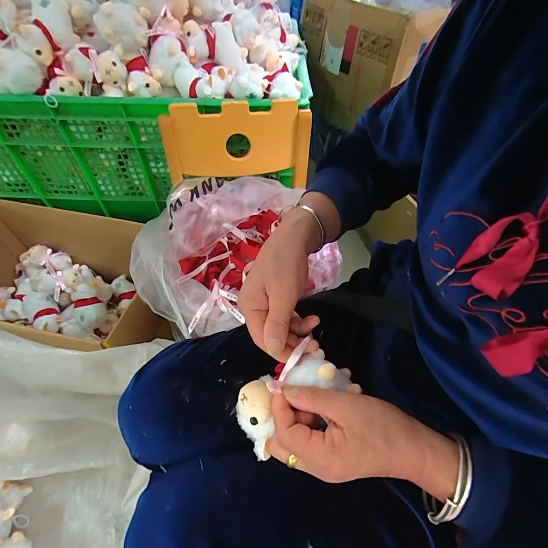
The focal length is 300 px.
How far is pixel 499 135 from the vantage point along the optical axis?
21.2cm

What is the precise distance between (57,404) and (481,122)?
2.564ft

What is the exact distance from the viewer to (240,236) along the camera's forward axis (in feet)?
1.927

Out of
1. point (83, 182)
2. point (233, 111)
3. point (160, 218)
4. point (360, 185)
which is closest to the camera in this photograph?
point (360, 185)

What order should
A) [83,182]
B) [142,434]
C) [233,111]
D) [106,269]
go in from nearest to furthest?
[142,434], [233,111], [83,182], [106,269]

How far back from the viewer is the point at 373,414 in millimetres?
245

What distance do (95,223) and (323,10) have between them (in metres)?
0.861

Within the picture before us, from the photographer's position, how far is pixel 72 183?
70.7 cm

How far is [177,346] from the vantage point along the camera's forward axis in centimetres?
34.5

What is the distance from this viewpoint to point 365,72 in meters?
0.774

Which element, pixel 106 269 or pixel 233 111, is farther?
pixel 106 269

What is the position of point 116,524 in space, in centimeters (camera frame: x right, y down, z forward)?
(-31.1, 49.3, 58.1)

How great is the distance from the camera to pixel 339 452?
23.1 centimetres

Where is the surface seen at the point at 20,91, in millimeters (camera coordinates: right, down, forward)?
(-467, -337, 545)

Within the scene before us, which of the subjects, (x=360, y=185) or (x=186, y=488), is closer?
(x=186, y=488)

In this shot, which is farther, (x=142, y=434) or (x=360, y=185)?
(x=360, y=185)

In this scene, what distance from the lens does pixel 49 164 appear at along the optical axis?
26.27 inches

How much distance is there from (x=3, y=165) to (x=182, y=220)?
0.446 metres

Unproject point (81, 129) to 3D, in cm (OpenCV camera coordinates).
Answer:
(-39.3, -29.4, 60.2)

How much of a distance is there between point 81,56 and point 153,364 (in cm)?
57.4

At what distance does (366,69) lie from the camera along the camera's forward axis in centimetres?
76.6

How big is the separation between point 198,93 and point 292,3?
1.007 meters

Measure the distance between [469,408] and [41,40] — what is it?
822mm
